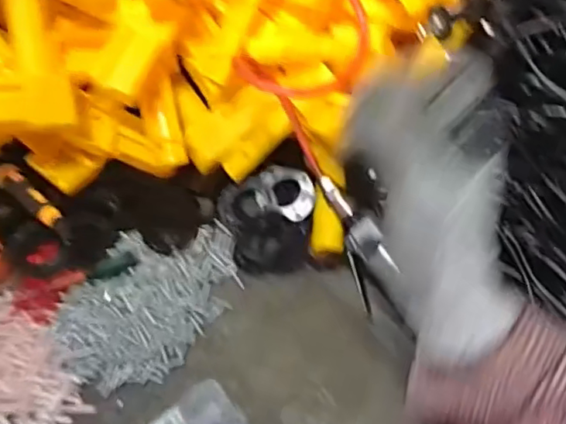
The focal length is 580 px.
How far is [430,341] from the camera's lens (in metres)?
0.32

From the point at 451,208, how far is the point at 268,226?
0.31 metres

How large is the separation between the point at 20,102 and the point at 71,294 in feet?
0.59

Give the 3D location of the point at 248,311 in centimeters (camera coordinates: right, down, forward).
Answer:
(-3.2, 9.3, 54.7)

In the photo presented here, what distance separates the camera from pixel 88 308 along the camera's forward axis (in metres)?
0.54

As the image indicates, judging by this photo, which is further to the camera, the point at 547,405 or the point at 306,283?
the point at 306,283

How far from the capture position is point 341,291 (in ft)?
1.80

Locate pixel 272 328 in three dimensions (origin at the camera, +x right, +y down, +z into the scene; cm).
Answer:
(-1.0, 10.8, 54.1)

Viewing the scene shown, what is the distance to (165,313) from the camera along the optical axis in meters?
0.54

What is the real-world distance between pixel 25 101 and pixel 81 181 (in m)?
0.10

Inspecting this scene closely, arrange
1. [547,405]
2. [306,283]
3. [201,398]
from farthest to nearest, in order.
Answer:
[306,283] > [201,398] > [547,405]

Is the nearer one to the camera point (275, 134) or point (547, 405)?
point (547, 405)

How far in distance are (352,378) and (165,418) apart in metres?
0.17

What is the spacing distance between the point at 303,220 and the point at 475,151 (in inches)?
11.69

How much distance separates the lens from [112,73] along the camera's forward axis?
0.55 meters

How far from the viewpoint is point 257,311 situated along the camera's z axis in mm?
547

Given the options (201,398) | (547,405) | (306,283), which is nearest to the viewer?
(547,405)

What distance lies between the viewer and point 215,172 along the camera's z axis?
622 mm

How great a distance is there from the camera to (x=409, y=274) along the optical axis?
0.32 metres

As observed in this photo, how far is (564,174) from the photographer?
0.52m

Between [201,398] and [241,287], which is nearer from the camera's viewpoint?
[201,398]

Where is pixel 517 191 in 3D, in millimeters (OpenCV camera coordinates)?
(209, -18, 517)

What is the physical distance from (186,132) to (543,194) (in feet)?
1.15
